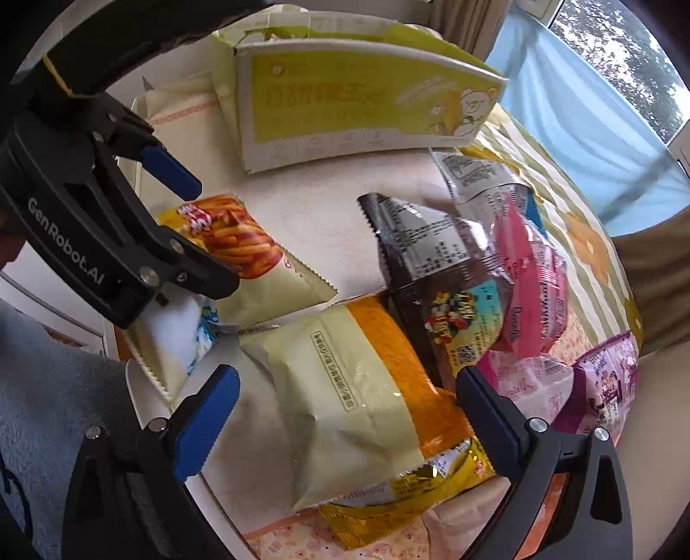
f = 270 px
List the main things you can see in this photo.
Snack bags, cardboard box, black grippers, striped fabric, window, curtains
Based on this photo, what's the distance between the yellow bag located at (410, 491) and the dark chocolate bag located at (436, 267) in cm?
roughly 11.0 cm
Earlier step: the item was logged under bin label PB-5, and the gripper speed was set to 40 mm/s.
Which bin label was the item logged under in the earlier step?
Bin label PB-5
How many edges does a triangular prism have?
A triangular prism has nine edges.
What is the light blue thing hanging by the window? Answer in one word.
Curtain
How far off is the dark chocolate bag located at (436, 267) from whoever took this picture in cm?
Roughly 12.2 cm from the viewpoint.
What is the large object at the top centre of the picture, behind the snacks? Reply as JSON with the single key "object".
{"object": "cardboard box"}
